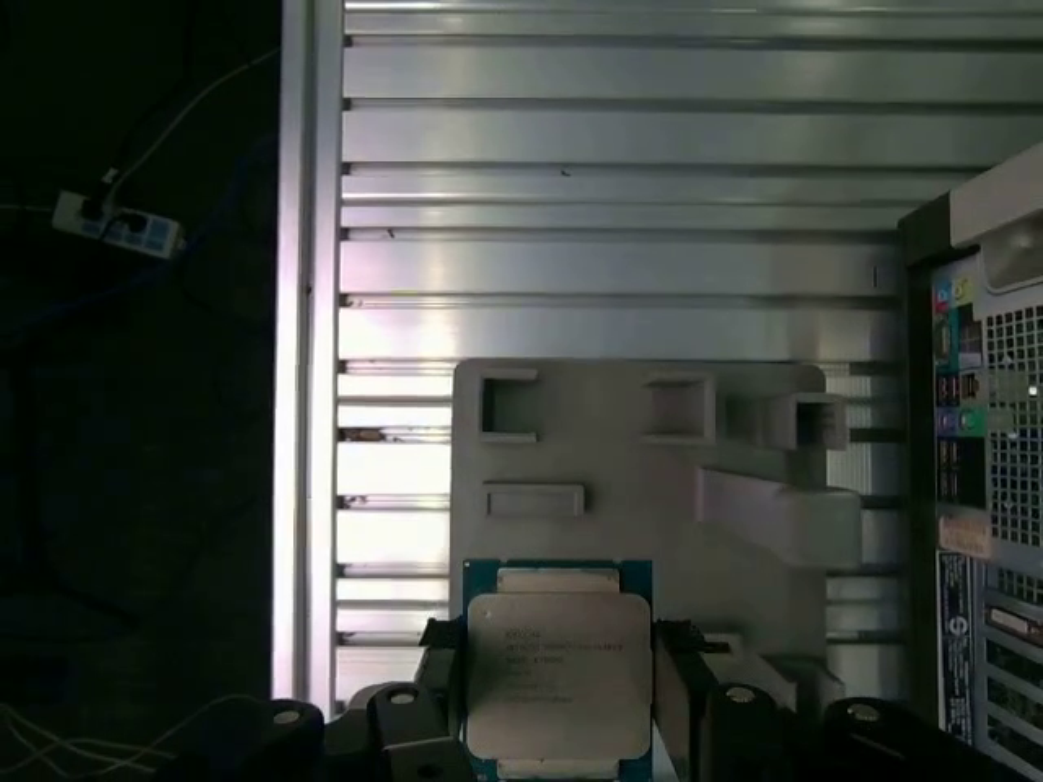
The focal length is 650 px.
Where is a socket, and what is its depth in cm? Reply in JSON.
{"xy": [160, 237], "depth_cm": 117.5}
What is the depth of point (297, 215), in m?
0.381
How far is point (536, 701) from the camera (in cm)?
14.2
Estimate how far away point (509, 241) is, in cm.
38.3
